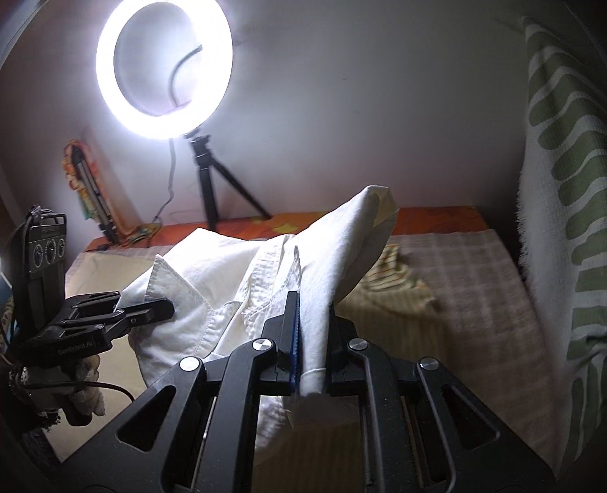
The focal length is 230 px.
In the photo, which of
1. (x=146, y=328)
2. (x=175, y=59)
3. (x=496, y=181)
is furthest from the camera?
(x=496, y=181)

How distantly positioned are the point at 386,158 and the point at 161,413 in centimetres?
38.8

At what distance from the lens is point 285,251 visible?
0.591 feet

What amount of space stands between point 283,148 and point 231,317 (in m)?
0.29

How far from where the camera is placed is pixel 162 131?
27.8 cm

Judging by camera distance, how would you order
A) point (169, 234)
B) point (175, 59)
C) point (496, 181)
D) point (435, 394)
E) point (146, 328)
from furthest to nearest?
point (169, 234)
point (496, 181)
point (175, 59)
point (146, 328)
point (435, 394)

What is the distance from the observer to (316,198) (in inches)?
16.52

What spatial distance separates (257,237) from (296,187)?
0.372 ft

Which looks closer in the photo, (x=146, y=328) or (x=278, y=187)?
(x=146, y=328)

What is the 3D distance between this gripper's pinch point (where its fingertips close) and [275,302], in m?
0.03

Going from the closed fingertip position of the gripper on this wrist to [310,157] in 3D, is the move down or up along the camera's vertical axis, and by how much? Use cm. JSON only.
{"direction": "up", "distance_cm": 16.8}

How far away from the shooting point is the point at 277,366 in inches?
2.85

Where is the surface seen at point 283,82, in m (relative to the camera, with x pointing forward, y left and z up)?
(0.285, 0.032, 0.227)

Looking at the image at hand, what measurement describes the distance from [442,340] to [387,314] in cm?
7.4

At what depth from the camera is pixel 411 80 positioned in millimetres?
247

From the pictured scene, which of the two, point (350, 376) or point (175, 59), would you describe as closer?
point (350, 376)

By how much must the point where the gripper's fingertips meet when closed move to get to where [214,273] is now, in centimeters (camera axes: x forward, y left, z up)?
(5.8, 7.9, 0.6)

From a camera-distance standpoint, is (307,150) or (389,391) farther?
(307,150)

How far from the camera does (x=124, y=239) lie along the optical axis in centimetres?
50.5

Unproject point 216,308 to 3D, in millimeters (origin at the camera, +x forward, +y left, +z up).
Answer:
(171, 71, -56)

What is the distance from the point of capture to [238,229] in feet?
1.43

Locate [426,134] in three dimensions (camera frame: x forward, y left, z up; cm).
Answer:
(29.7, -18.6, 15.8)

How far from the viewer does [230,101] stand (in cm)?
31.1

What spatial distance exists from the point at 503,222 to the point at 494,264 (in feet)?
0.66

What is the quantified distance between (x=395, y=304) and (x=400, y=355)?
0.06 metres

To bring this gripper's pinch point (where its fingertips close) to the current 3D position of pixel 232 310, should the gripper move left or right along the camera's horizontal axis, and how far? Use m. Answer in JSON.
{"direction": "left", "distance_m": 0.056}

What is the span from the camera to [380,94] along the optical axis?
27.4cm
